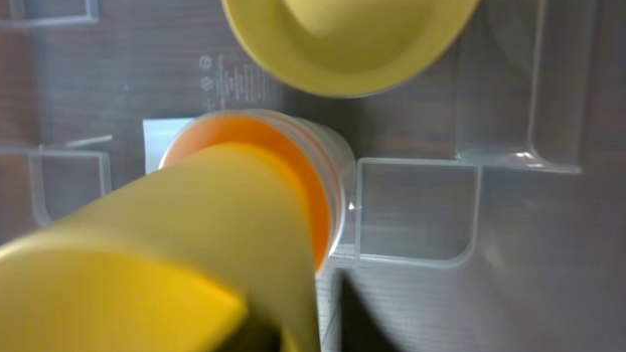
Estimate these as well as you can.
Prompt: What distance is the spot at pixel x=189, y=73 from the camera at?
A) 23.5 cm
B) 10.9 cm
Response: A)

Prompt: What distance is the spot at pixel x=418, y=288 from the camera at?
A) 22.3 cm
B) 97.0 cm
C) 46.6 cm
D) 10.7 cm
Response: A)

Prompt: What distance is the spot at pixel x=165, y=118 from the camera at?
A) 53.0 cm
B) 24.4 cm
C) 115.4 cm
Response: B)

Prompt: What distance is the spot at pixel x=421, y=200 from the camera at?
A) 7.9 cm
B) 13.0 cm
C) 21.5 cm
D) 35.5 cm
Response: C)

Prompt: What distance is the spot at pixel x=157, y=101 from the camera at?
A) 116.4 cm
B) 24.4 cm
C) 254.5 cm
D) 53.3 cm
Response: B)

